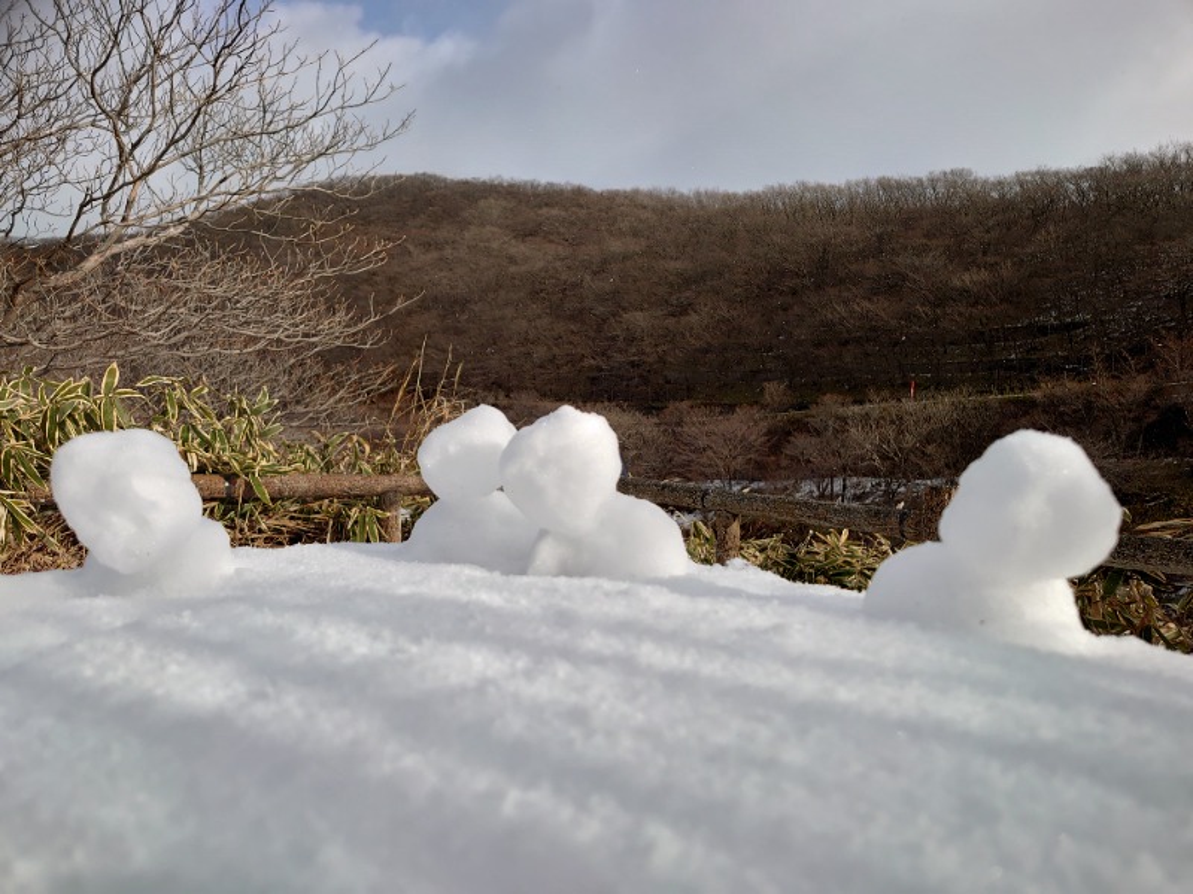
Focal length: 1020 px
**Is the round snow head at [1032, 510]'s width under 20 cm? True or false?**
True.

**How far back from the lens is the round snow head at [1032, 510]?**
48.0 cm.

